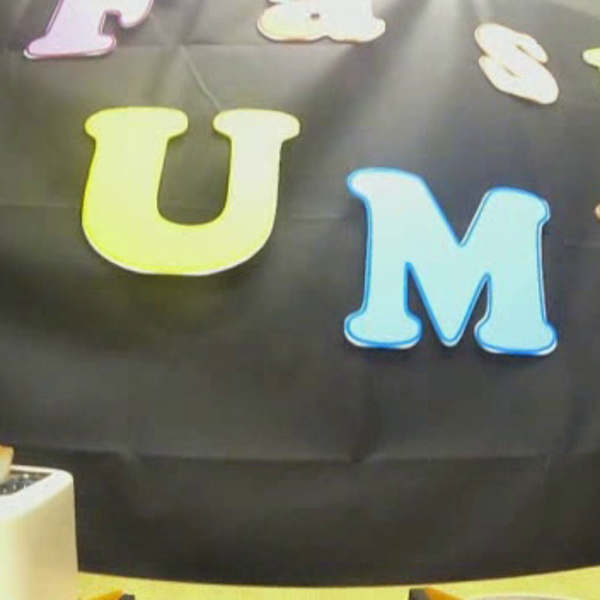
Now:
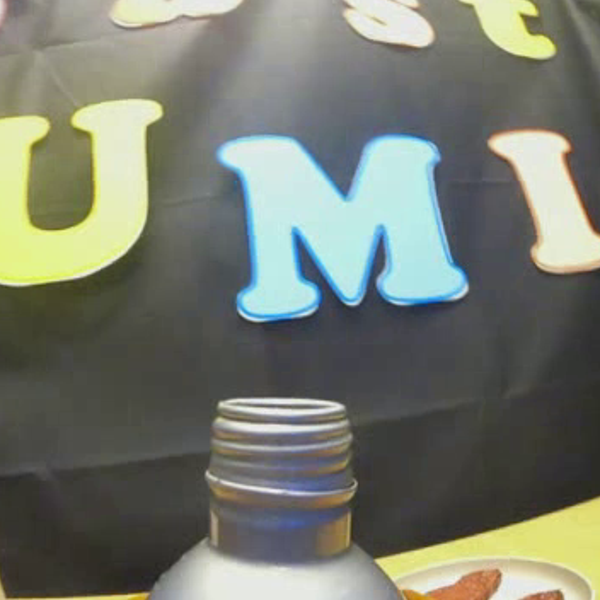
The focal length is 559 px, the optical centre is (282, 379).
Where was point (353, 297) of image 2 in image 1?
[451, 337]
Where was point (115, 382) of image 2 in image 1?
[215, 381]
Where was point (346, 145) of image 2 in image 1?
[466, 190]
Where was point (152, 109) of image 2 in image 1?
[290, 125]
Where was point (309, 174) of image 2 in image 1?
[429, 213]
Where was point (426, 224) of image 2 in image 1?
[529, 278]
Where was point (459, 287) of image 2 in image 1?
[548, 343]
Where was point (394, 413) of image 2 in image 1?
[468, 453]
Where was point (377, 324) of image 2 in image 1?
[468, 367]
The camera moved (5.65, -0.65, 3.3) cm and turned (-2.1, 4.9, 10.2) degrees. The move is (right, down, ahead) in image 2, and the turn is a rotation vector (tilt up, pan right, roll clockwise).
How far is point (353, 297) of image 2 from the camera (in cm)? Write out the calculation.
In image 1: (451, 337)
Lens distortion: too large to triangulate
Estimated depth ≈ 68.7 cm
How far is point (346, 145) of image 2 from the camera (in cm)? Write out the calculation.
In image 1: (466, 190)
Lens distortion: too large to triangulate
Estimated depth ≈ 71.6 cm
